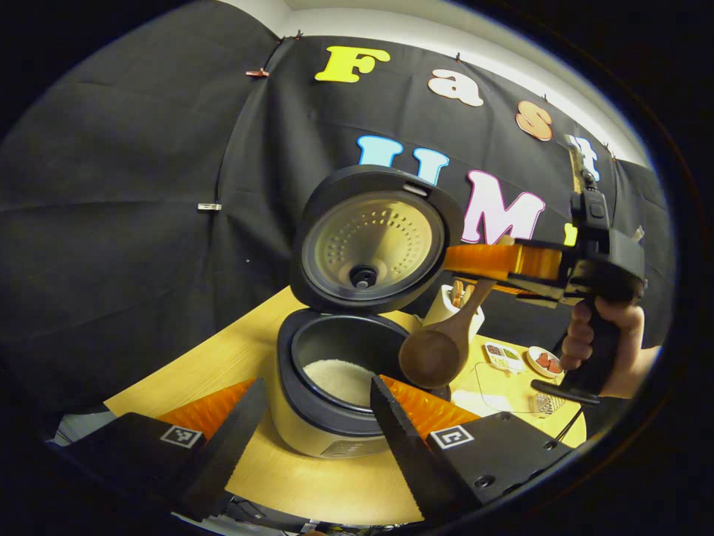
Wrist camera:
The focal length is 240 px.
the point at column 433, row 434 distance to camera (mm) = 67
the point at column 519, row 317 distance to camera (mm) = 839
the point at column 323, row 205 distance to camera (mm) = 254
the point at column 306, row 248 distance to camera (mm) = 299
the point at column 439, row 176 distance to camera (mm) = 776
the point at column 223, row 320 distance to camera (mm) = 919
